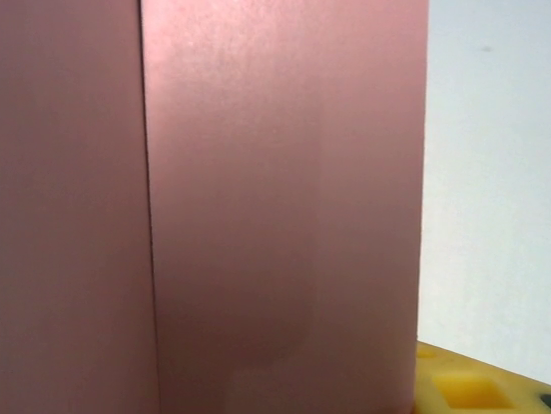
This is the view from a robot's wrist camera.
Q: Please compute the straight-line distance between the spot at pixel (294, 275) and the spot at pixel (522, 119). Use centimetres. Round it. Digits only.
A: 20
Q: How distant is the spot at pixel (278, 365) from the spot at pixel (184, 254)? Use centimetres. Round it. Digits only.
A: 2
Q: What's the distance to the spot at pixel (179, 253) from the camera position? Use centimetres. Round it. Digits only.
A: 6
Q: Can you tell how much farther the camera is from the spot at pixel (484, 120) than from the spot at pixel (294, 275)? Use centimetres. Round it. Digits only.
A: 15
Q: Is the distance from the camera to the spot at pixel (278, 365) greater than the distance to the spot at pixel (522, 119)?
A: No
